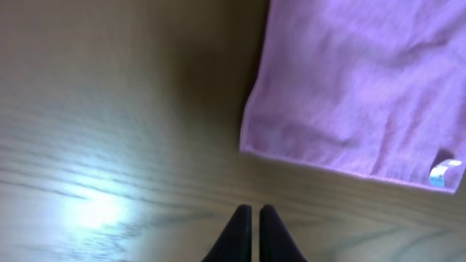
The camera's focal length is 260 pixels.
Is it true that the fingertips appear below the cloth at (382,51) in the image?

Yes.

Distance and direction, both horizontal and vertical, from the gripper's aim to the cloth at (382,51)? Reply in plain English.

12.2 centimeters to the right and 3.1 centimeters up, roughly.

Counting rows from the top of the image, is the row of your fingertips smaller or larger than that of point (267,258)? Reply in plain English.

The row number is smaller for the fingertips.

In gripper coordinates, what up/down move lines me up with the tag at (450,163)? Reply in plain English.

The TCP, moving up or down in the tool frame to center on the tag at (450,163), needs to go 8.7 centimeters down.

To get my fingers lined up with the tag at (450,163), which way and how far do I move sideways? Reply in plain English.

For the tag at (450,163): 21.9 centimeters to the right.

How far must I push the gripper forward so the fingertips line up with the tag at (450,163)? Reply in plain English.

About 16.4 centimeters.

